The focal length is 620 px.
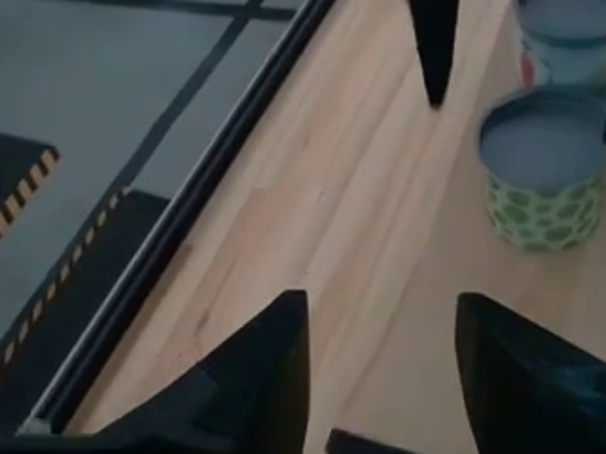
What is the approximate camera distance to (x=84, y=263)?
1798 millimetres

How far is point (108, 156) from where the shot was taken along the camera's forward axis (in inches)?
82.09

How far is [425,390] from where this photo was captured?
29.0 cm

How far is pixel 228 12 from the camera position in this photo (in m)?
2.35

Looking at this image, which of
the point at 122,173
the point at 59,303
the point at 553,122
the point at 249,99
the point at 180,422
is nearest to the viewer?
the point at 180,422

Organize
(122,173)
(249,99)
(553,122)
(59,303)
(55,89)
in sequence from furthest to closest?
(55,89)
(122,173)
(59,303)
(249,99)
(553,122)

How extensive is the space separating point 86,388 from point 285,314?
0.48 m

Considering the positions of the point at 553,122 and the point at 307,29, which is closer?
the point at 553,122

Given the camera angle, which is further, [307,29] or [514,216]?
[307,29]

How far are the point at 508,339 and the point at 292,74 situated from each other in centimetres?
62.0

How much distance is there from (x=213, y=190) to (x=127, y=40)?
205.8 cm

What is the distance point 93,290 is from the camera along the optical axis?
5.678 ft

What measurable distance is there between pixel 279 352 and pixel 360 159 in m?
0.51

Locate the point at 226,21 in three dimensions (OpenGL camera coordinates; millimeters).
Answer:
(-289, 780, -2333)

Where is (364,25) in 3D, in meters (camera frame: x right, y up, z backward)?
(0.070, 0.228, -0.687)

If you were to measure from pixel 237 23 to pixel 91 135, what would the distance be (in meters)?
0.67

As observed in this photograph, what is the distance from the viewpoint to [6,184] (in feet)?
6.88

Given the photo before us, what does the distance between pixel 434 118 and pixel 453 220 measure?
26.3cm

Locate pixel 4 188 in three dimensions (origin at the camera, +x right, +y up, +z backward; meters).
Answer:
(-0.994, 0.130, -2.095)

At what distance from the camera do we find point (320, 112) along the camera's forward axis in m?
0.63

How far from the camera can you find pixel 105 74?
236.5cm

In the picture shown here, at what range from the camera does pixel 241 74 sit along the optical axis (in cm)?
212.3
